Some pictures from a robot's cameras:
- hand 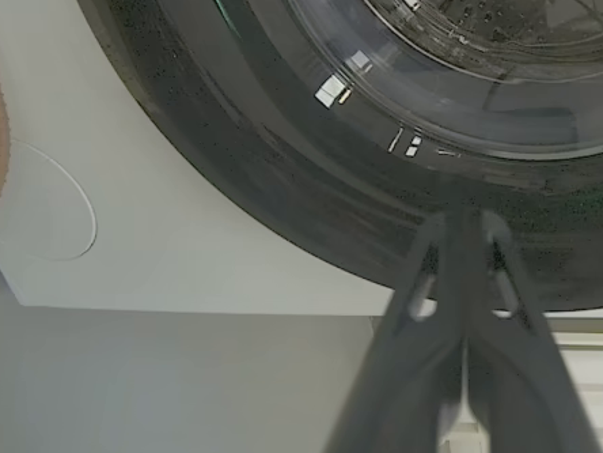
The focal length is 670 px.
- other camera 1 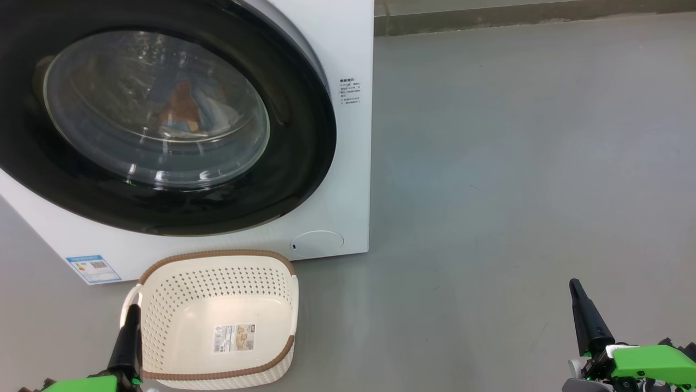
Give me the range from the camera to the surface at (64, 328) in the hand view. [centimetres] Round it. Looks like 66 cm.
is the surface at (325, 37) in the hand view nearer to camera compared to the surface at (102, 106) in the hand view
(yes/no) yes
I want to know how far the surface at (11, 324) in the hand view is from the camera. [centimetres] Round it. 60 cm or so.
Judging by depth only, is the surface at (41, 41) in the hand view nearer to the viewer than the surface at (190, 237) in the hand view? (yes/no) yes
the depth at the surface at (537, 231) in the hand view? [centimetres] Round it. Looks like 35 cm.
